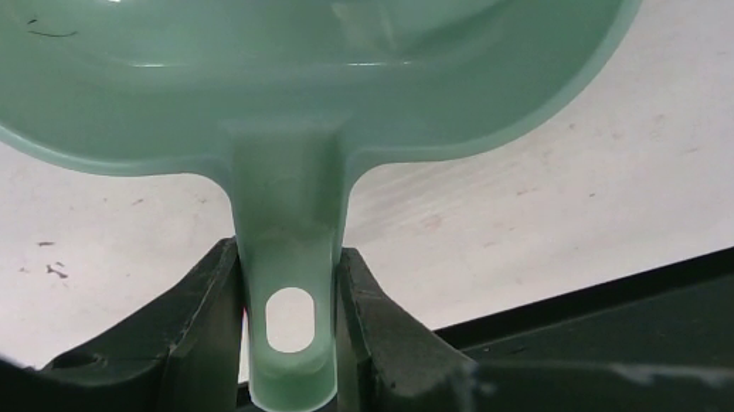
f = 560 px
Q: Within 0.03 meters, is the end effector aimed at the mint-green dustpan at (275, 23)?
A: no
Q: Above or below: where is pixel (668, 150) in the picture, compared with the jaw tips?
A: above
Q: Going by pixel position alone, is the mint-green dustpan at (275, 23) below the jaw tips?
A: no
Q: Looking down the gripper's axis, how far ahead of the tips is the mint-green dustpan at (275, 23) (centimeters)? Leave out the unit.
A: 3.6
